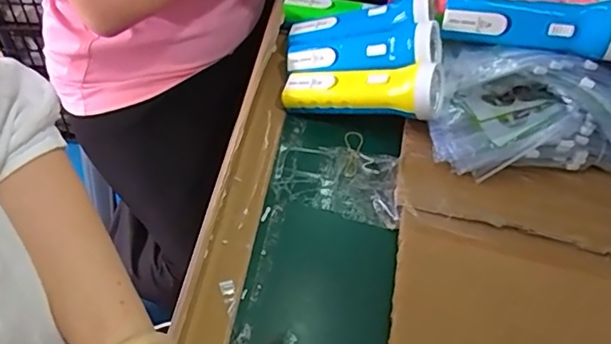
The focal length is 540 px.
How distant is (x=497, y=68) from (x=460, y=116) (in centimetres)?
5.7

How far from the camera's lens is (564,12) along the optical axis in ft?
1.793

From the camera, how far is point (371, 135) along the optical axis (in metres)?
0.598

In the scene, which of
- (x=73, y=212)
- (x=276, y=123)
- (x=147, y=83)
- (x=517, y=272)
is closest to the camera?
(x=73, y=212)

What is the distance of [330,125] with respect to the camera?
615 mm

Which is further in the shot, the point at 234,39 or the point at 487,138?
the point at 234,39

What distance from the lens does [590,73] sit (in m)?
0.555

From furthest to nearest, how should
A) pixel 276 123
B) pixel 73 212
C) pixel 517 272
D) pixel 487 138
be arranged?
pixel 276 123
pixel 487 138
pixel 517 272
pixel 73 212

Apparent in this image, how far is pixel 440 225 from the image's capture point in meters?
0.520

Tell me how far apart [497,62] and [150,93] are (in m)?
0.509

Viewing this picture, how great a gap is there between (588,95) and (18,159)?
0.509 m

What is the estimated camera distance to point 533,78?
22.06 inches

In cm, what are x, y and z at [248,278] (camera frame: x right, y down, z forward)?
(-5.3, 9.7, 48.0)

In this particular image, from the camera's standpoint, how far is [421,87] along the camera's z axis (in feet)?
1.777

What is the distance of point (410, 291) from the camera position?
476mm

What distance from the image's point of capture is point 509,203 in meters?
0.535

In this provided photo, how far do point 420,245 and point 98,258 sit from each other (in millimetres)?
290

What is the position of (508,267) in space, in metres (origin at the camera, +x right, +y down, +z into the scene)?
(0.179, 0.087, 0.503)

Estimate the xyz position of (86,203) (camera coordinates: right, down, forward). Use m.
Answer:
(-0.162, 0.023, 0.379)

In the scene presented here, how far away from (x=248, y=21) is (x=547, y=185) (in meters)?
0.494

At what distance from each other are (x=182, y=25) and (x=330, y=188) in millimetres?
366

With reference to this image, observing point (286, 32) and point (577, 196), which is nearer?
point (577, 196)

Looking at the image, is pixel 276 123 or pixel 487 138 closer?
pixel 487 138
